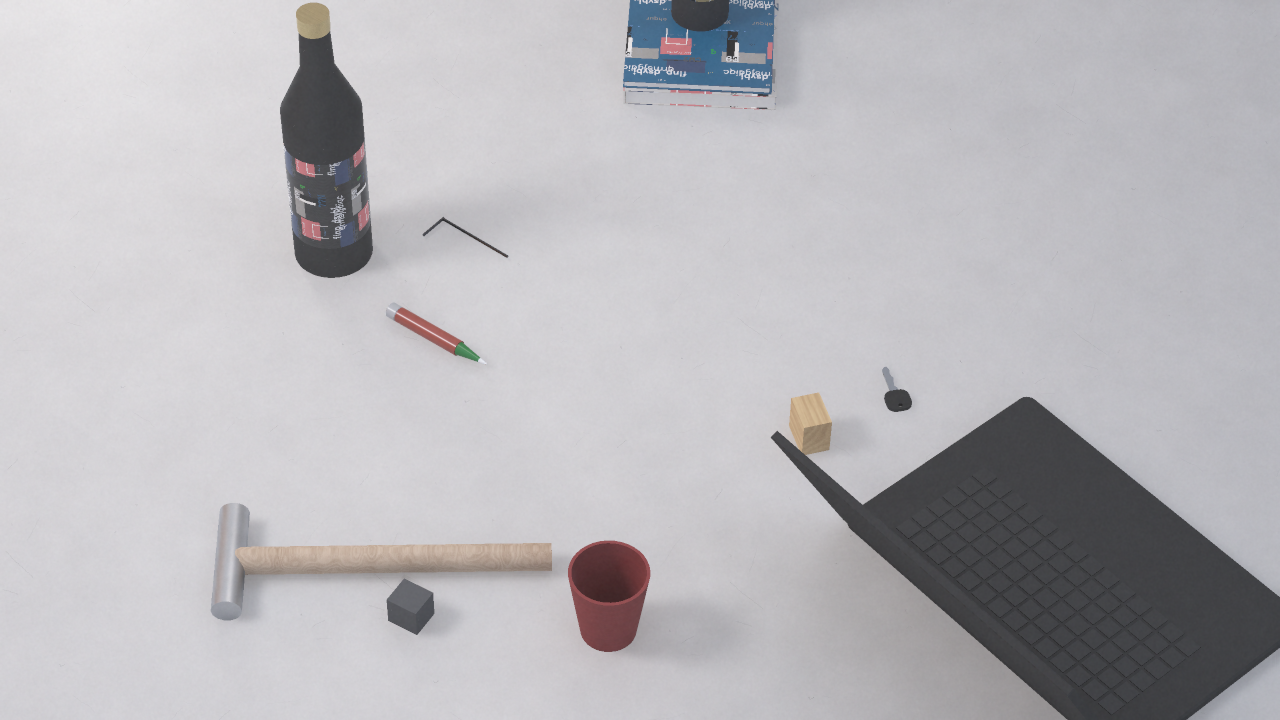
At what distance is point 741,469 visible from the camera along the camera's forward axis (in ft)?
8.635

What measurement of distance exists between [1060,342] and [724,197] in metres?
0.368

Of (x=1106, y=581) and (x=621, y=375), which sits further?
(x=621, y=375)

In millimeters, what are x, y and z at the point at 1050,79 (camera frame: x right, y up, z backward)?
(425, 290, -2995)

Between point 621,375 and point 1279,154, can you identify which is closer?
point 621,375

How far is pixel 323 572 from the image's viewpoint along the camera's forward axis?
8.305ft

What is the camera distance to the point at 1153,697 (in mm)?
2452

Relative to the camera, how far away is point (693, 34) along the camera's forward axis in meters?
2.992

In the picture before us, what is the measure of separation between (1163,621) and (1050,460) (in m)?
0.200

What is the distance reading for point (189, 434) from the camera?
8.695 ft

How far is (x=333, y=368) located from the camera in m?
2.708

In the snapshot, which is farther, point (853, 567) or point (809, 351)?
point (809, 351)

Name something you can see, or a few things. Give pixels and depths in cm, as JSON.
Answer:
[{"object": "laptop", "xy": [1066, 569], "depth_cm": 254.3}, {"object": "marker", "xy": [431, 332], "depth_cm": 272.1}]

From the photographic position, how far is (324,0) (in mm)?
3062

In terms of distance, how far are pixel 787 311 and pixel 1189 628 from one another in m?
0.509

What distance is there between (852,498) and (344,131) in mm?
626

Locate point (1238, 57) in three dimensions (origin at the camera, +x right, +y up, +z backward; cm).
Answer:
(62.5, 31.6, -302.3)

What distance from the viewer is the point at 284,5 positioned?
10.024 feet
